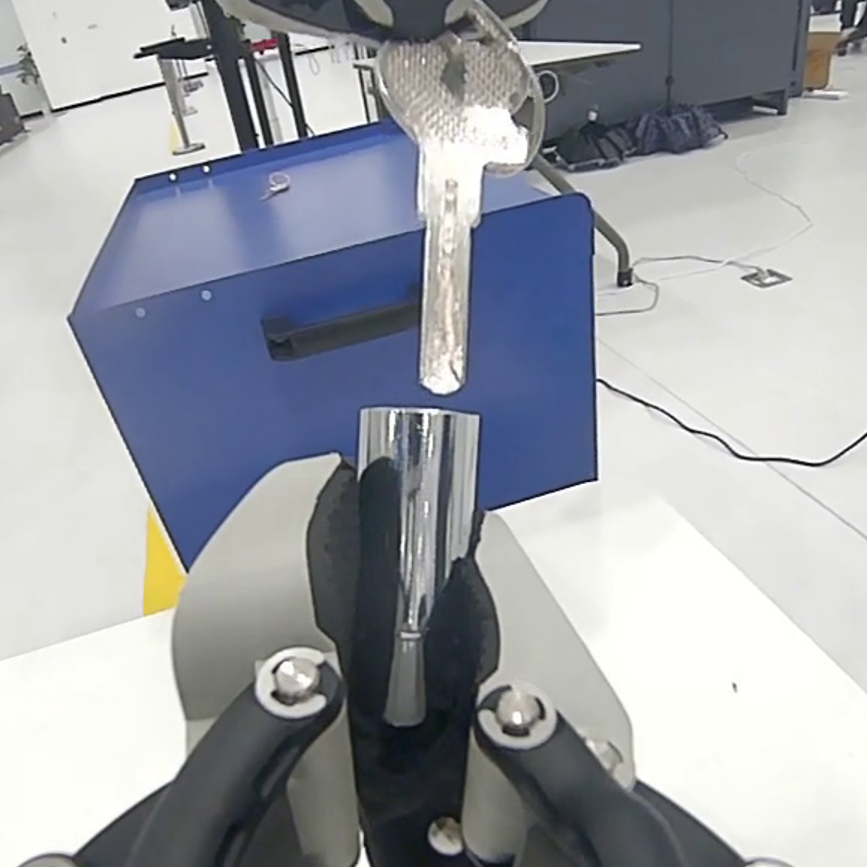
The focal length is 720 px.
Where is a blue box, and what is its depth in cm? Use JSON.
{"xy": [238, 318], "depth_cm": 54.1}
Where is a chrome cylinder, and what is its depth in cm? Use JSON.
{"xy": [426, 454], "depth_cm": 12.0}
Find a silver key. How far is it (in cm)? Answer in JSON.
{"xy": [458, 92], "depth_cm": 11.6}
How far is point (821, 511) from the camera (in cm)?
145.5
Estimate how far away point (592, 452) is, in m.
0.681
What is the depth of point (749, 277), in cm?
244.4
